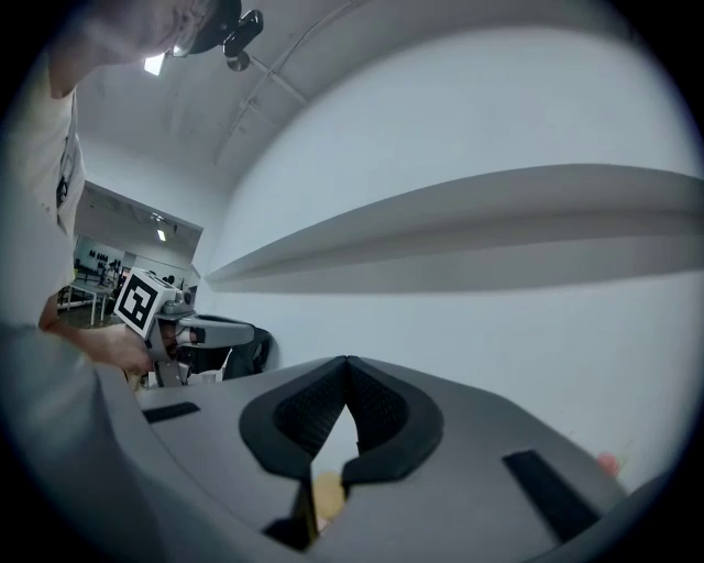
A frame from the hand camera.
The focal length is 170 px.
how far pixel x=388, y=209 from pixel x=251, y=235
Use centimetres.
I'd say 73.3 cm.
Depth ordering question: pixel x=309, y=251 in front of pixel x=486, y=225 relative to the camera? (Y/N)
N
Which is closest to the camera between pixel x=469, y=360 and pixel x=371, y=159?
Pixel x=469, y=360 is closer.
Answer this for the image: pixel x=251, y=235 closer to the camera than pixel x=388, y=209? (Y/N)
N
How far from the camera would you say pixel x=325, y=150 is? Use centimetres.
54.4 cm or so.
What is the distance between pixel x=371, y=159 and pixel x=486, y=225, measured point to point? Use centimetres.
Roughly 32.6 cm in a straight line.
